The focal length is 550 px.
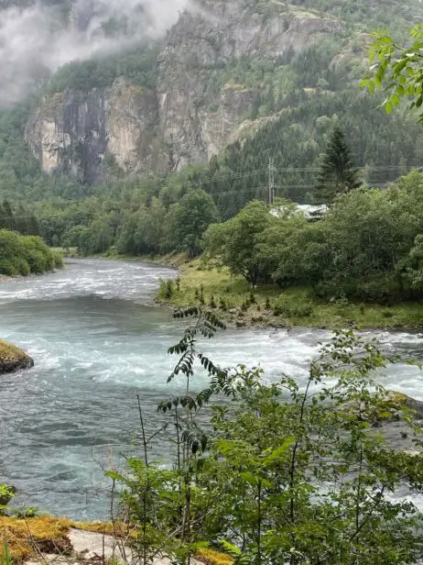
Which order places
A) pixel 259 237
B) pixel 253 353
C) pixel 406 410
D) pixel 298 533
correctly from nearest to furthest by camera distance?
pixel 298 533, pixel 406 410, pixel 253 353, pixel 259 237

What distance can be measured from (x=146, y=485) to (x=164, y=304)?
148 ft

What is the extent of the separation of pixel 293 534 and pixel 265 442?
1.49m

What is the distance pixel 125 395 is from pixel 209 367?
1733cm

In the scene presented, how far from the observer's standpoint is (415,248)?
39.4 metres

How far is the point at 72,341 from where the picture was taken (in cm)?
3412

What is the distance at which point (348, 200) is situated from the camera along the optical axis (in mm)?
47200

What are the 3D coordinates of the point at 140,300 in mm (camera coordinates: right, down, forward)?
(-6901, 1723, 52772)

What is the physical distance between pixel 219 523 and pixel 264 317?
35.4m

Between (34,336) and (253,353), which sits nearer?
(253,353)

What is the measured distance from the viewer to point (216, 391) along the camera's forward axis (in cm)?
773

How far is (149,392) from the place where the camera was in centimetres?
2301

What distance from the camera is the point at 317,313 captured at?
41.2 metres

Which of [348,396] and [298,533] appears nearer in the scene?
[298,533]

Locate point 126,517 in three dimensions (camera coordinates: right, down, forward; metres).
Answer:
(-1.28, 3.52, 8.29)

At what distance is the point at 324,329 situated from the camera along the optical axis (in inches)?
1478

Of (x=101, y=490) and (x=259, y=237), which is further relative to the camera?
(x=259, y=237)

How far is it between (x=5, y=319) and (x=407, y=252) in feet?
106

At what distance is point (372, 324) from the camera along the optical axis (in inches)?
1496

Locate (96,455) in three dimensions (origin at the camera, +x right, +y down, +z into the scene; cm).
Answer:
(-344, 515, 1638)

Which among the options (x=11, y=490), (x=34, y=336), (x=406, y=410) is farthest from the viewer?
(x=34, y=336)

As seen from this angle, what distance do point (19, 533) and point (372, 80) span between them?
7.73 m

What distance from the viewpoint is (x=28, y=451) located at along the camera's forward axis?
17.0 metres
